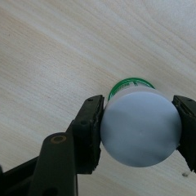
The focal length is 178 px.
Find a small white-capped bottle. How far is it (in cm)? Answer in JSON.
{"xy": [140, 132], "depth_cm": 8.0}
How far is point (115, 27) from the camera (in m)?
0.126
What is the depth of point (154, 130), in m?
0.080
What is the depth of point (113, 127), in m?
0.080
